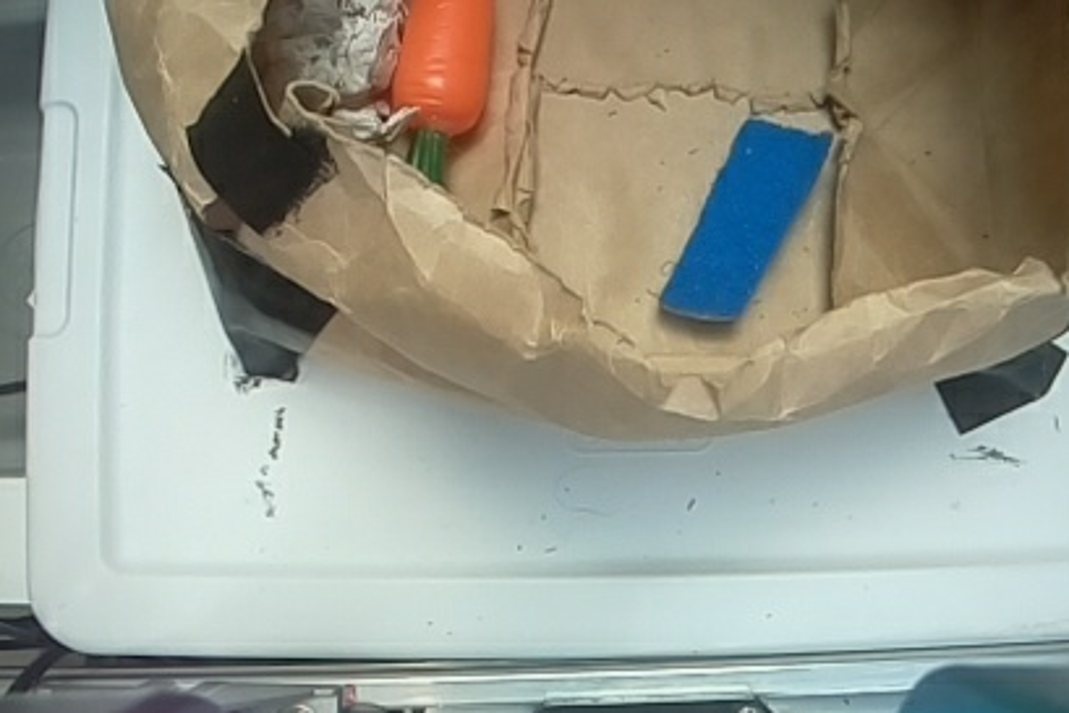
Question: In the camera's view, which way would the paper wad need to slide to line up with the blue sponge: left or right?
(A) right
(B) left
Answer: (A)

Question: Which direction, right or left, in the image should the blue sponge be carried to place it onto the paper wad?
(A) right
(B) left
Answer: (B)

